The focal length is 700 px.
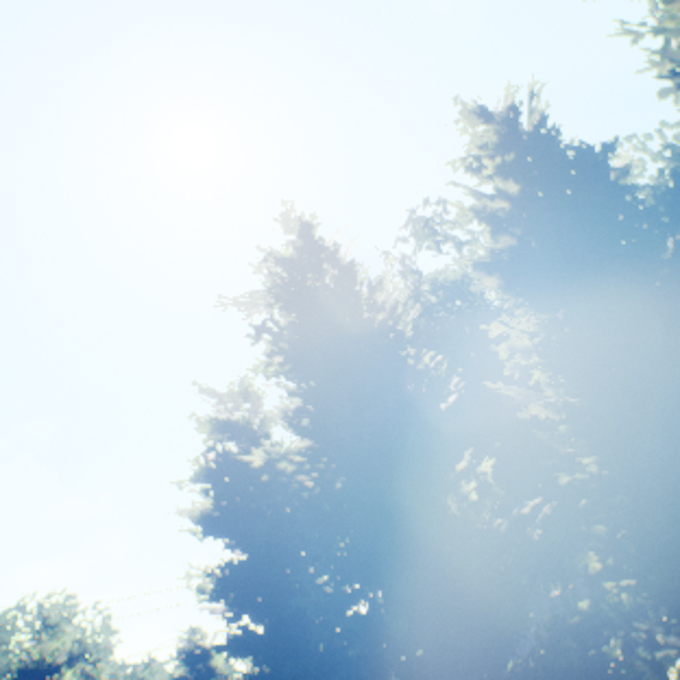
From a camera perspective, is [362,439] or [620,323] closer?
[620,323]

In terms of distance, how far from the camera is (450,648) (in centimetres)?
1128

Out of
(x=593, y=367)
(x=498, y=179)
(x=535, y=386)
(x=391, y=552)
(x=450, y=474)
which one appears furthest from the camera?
(x=535, y=386)

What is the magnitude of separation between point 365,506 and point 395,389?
2.18 meters

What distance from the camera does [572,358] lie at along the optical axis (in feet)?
31.0

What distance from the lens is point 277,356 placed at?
14.4 m

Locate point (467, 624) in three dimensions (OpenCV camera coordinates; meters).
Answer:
(2.29, 5.01, 12.26)

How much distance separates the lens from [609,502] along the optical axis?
917 cm

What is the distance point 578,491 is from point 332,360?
6.06 meters

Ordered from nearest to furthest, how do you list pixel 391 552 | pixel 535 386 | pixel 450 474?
pixel 391 552
pixel 450 474
pixel 535 386

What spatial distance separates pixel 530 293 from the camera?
10477mm

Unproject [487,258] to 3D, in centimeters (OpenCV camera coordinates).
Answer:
(243, -134, 1115)

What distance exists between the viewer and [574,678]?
9875mm

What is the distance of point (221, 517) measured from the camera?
16020 millimetres

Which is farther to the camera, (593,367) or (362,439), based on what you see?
(362,439)

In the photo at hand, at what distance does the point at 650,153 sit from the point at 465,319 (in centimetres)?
1487

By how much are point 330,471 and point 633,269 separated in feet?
21.6

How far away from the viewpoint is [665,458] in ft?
27.4

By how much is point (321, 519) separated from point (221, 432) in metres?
5.24

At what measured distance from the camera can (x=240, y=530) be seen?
1603cm

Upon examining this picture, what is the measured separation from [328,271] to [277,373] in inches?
103

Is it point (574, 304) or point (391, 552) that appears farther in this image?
point (391, 552)

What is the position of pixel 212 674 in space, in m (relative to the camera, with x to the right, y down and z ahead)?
(-10.82, 29.25, 63.32)
